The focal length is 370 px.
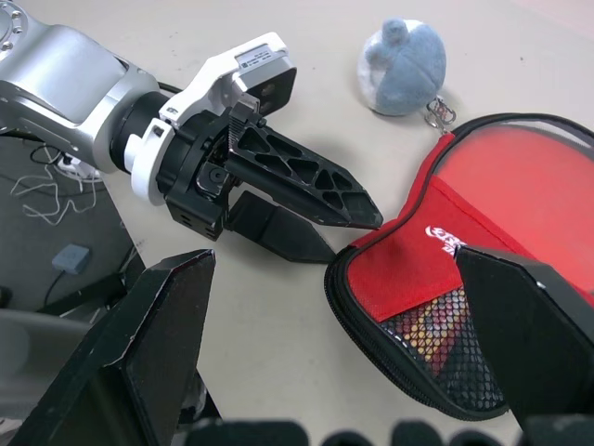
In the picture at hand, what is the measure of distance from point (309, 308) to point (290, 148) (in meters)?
0.105

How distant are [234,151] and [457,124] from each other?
218mm

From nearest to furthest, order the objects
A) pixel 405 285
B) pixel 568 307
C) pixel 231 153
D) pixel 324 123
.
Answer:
pixel 568 307, pixel 231 153, pixel 405 285, pixel 324 123

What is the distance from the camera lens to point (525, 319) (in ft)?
0.239

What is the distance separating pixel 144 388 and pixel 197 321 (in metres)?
0.028

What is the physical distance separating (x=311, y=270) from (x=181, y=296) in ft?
0.522

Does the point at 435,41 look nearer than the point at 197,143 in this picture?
No

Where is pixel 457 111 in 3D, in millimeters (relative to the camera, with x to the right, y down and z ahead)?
(138, -94, 305)

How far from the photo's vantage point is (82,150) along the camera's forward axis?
175 millimetres

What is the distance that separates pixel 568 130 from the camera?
0.977 ft

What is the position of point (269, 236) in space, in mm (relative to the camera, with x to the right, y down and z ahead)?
(-14, 8, 220)

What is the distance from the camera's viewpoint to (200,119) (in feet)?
0.589

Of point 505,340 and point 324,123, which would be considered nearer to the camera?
point 505,340

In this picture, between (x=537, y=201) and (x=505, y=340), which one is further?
(x=537, y=201)

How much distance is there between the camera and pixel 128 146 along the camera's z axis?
0.174 metres

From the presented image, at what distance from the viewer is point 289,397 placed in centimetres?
19.6

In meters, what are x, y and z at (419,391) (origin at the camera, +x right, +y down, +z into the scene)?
(0.063, 0.084, 0.181)

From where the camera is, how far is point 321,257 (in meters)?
0.227

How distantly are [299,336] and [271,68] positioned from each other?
0.151m

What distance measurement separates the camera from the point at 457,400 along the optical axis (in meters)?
0.175

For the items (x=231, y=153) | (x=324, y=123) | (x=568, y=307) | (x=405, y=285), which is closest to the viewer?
(x=568, y=307)

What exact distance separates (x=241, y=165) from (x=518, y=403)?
0.410ft

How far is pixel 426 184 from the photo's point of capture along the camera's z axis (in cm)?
25.5
